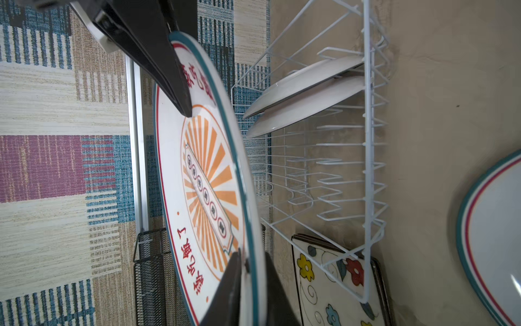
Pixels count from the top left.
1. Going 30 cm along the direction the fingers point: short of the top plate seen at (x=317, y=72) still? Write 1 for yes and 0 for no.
0
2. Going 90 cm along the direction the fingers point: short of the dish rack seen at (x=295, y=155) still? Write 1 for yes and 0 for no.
0
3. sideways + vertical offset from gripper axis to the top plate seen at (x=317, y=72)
Right by 7.1 cm, up by 7.6 cm
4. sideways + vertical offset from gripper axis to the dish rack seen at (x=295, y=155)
Right by 11.2 cm, down by 11.6 cm
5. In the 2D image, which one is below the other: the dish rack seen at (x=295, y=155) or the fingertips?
The fingertips
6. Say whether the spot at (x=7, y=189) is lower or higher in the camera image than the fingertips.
Higher
